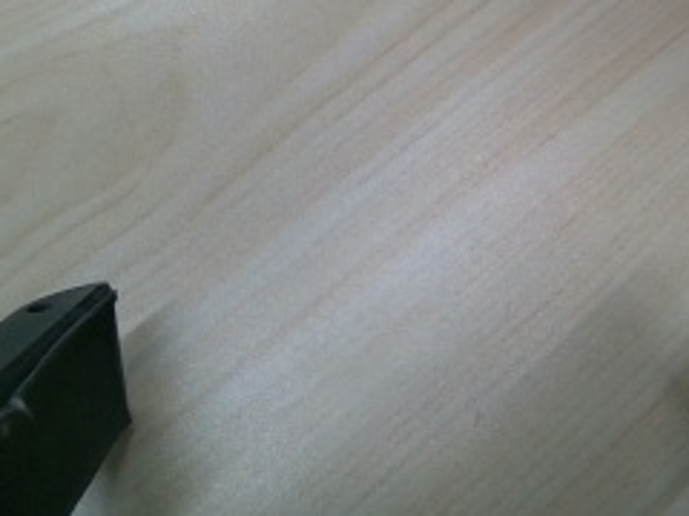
<question>Give the 3D distance separating the spot at (205,465) and the spot at (156,61). Report lengths in millimeters.</question>
<answer>The Euclidean distance from the spot at (205,465) to the spot at (156,61) measures 76 millimeters.</answer>
<question>Give the 3D distance separating the spot at (225,61) and the spot at (667,253). Report lengths in millimeters.</question>
<answer>The Euclidean distance from the spot at (225,61) to the spot at (667,253) measures 88 millimeters.</answer>
<question>Give the 3D distance separating the spot at (589,497) and the spot at (621,179). Report lengths in millimeters.</question>
<answer>The Euclidean distance from the spot at (589,497) to the spot at (621,179) measures 56 millimeters.</answer>
<question>How much distance separates the camera from the spot at (205,465)? Report lengths in millimeters.</question>
<answer>From the viewpoint of this photo, the spot at (205,465) is 95 millimeters away.</answer>
